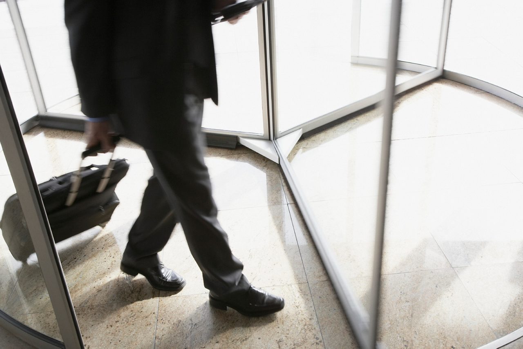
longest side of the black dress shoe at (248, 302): 0.31m
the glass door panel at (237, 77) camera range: 3.94m
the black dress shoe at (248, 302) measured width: 0.12m
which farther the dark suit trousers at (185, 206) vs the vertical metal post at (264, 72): the vertical metal post
